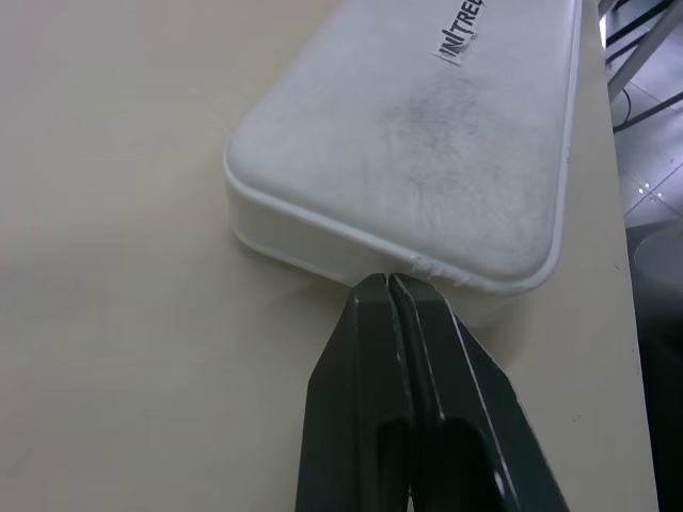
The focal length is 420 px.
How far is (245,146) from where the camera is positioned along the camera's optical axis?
0.317 feet

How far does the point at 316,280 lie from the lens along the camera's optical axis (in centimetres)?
11.9

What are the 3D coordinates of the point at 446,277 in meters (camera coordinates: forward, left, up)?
(0.092, -0.023, -0.004)

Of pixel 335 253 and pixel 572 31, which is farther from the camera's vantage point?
pixel 572 31

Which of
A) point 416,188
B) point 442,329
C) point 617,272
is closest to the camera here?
point 442,329

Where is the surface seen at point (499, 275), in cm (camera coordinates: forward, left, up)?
(9.1, -3.4, -0.4)

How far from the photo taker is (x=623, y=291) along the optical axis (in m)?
0.139

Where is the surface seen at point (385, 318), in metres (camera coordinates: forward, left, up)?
(0.070, -0.007, -0.010)

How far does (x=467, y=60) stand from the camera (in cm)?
12.5

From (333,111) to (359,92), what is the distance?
0.034 ft

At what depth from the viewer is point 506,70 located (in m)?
0.127

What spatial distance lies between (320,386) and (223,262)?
0.065 m

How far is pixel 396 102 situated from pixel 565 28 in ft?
0.286

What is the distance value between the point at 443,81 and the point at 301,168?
53mm

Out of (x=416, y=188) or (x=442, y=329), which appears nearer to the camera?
(x=442, y=329)

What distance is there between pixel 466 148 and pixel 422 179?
0.017 metres

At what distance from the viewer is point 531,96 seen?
124mm

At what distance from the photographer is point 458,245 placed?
92 mm

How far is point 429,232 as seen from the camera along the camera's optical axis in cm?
9.2

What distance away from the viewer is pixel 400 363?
62 mm

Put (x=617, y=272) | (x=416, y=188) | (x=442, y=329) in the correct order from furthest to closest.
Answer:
(x=617, y=272), (x=416, y=188), (x=442, y=329)

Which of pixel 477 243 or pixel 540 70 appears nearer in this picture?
pixel 477 243

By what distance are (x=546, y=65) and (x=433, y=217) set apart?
0.267 feet
